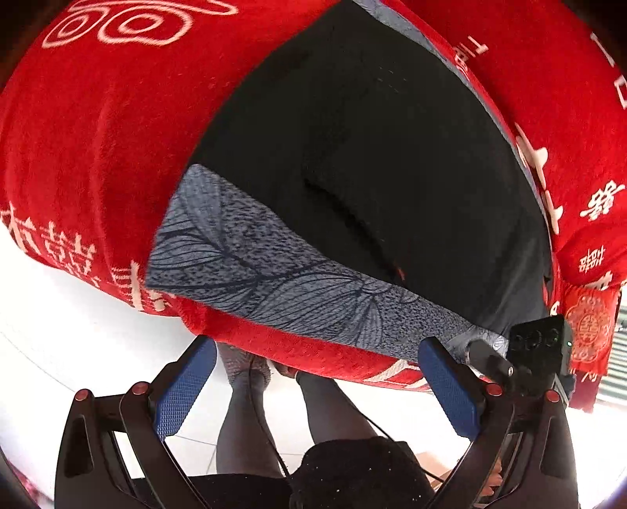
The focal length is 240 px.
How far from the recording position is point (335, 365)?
19.0 cm

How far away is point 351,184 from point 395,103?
0.081m

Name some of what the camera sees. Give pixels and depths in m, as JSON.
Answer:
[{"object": "grey mat", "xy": [274, 282], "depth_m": 0.109}]

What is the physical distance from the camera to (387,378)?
210mm

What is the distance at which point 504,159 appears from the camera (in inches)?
8.39

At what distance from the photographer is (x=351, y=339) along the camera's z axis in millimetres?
130

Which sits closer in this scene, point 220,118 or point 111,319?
point 220,118

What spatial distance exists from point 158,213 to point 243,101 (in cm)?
7.3

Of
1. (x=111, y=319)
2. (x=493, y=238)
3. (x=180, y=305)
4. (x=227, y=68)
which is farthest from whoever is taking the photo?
(x=111, y=319)

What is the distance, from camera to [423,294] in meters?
0.144

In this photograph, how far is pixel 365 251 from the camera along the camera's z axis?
5.00 inches

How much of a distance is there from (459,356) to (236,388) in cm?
45.2

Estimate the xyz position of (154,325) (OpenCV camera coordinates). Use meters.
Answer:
(-0.420, 0.155, 0.518)

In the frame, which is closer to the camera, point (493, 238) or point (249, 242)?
point (249, 242)

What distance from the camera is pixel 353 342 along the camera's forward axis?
5.17 inches

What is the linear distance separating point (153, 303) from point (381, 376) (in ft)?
0.668

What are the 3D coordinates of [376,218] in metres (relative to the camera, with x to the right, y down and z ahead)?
(0.033, -0.026, 0.128)

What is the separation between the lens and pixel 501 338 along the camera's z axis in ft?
0.726
